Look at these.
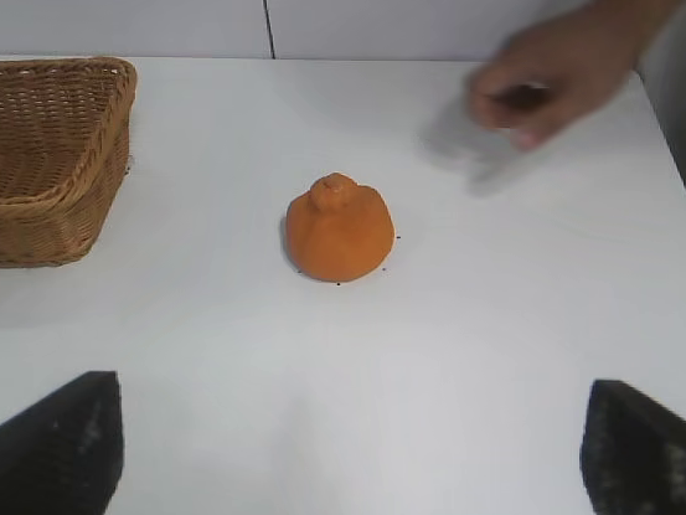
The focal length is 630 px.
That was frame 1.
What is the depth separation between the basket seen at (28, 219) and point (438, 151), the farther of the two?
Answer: About 149 millimeters.
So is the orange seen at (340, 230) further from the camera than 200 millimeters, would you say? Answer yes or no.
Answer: Yes.
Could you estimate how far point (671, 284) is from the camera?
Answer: About 465 millimeters.
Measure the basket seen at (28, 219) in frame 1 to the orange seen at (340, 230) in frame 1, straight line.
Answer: About 210 millimeters.
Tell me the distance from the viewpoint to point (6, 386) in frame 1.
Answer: About 410 millimeters.
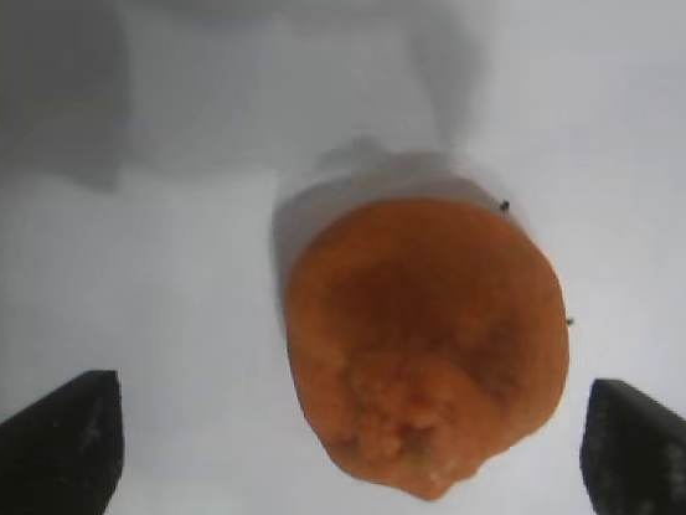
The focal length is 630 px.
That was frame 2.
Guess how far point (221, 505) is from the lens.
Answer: About 222 millimeters.
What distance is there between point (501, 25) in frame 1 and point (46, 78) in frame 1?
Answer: About 442 millimeters.
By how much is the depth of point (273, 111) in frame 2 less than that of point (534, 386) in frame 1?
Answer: 209 millimeters.
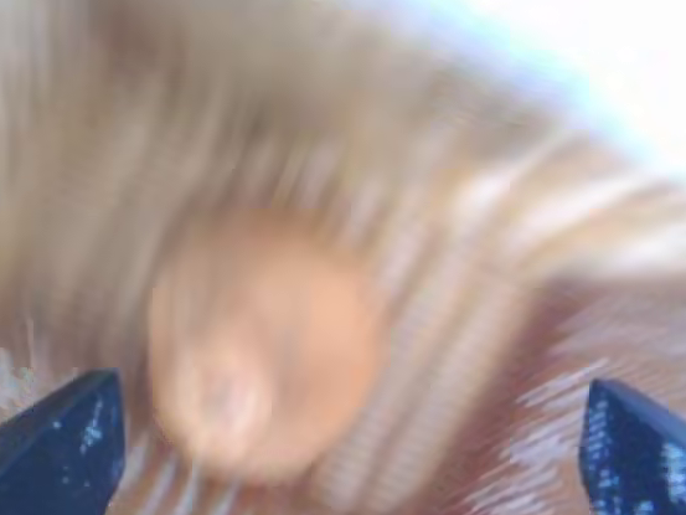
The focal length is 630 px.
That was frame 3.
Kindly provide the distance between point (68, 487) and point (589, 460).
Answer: About 91 millimeters.
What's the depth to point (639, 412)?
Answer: About 104 millimeters.
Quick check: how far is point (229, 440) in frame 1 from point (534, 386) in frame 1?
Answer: About 192 millimeters.
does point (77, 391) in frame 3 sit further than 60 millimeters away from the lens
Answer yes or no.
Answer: Yes.
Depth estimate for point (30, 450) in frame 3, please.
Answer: About 90 millimeters.
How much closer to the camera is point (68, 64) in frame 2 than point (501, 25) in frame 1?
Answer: 472 millimeters.
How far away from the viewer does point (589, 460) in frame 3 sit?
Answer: About 120 millimeters.
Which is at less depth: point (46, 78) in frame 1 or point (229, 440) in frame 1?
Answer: Point (229, 440) in frame 1.
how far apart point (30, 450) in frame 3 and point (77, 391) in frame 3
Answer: About 18 millimeters.
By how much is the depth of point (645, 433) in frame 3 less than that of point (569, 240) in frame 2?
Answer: 105 millimeters.
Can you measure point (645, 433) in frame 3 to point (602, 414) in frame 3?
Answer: About 15 millimeters.
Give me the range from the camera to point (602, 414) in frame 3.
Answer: About 114 millimeters.
